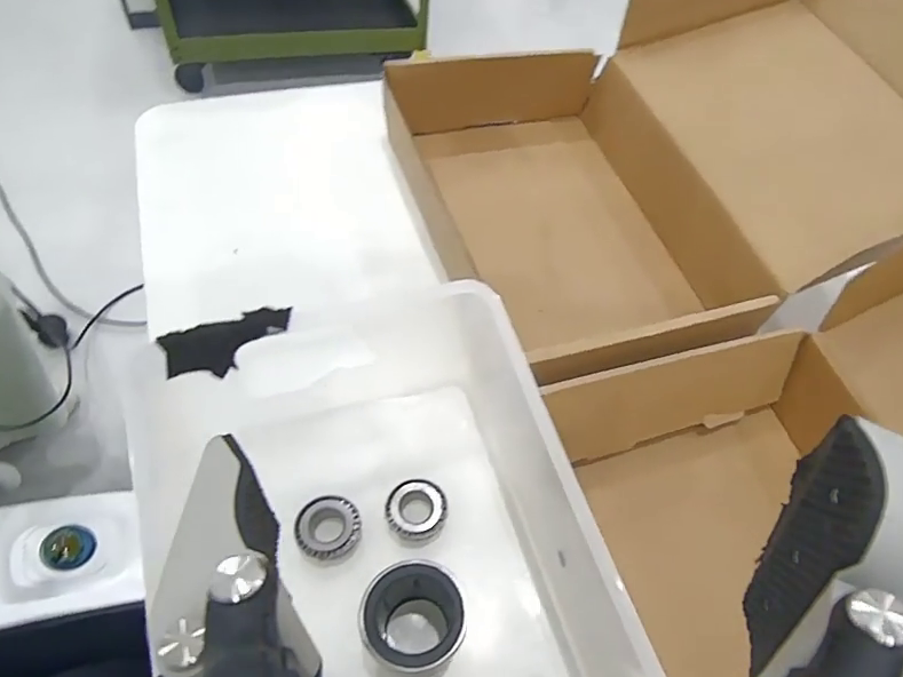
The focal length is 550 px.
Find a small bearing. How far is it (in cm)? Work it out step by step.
Location: (327, 526)
Endpoints: (294, 527), (361, 527)
Size in pixels = 361 - 294 = 67 px
Real size ≈ 3.8 cm
Depth = focal length × real size / size in pixels = 550 × 3.8 / 67 = 31.2 cm
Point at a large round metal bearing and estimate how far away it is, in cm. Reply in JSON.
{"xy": [414, 602], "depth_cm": 30.7}
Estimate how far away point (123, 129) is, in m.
1.229
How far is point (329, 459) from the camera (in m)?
0.354
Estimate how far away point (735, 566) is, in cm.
35.4
